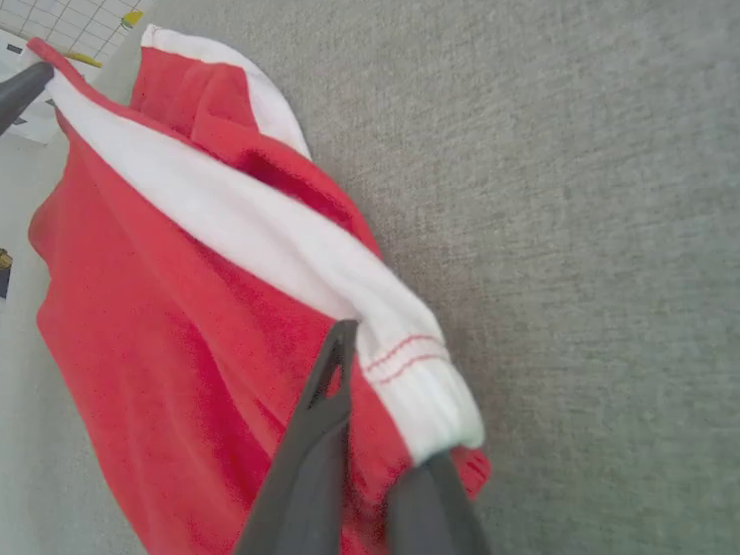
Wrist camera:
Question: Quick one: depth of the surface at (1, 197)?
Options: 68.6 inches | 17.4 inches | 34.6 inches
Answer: 68.6 inches

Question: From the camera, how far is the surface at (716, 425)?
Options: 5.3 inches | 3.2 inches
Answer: 3.2 inches

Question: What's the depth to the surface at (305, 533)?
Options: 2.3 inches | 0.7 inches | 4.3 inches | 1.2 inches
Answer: 2.3 inches

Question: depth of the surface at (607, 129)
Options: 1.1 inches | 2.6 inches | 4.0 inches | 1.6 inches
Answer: 4.0 inches

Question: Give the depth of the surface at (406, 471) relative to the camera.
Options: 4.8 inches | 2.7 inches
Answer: 2.7 inches

